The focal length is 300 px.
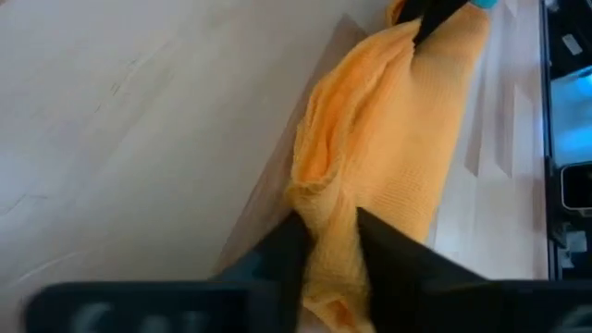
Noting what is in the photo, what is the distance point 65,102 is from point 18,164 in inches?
0.78

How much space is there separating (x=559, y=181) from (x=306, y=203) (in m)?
0.267

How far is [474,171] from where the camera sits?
198 millimetres

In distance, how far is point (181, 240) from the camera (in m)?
0.091

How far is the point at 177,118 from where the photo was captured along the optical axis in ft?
0.323

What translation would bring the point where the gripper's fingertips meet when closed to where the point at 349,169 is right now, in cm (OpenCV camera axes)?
(0.8, -1.9, 0.0)

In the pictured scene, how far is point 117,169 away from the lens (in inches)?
3.37

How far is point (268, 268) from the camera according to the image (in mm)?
63

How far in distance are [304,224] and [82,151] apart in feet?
0.216

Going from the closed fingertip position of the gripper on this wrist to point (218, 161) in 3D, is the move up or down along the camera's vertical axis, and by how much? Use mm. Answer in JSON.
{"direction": "up", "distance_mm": 22}

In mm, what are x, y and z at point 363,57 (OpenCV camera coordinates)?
(29, -50, 133)

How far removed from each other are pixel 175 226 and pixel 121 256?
0.016 m

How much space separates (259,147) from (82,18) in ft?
0.220

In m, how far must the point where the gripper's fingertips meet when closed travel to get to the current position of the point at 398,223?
0.030

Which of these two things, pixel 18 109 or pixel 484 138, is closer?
pixel 18 109

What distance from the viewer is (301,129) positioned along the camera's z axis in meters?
0.122

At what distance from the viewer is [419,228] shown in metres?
0.121

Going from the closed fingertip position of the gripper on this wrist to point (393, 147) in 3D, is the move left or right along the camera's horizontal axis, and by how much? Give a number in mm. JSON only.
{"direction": "right", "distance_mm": 31}

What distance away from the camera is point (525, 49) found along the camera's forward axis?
0.316 m

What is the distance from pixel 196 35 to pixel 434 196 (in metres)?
0.117

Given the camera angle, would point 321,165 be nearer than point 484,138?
Yes

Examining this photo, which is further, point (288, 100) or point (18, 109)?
point (288, 100)

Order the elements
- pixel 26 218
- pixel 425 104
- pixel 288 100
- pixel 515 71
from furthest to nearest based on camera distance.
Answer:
1. pixel 515 71
2. pixel 425 104
3. pixel 288 100
4. pixel 26 218

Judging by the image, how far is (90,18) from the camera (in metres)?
0.091

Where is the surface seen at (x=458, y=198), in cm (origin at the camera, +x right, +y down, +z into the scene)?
(9.6, 1.7, 17.9)

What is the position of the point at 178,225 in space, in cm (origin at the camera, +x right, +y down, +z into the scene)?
(-3.7, 1.7, 9.1)

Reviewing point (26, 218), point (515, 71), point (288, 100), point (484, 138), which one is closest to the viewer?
point (26, 218)
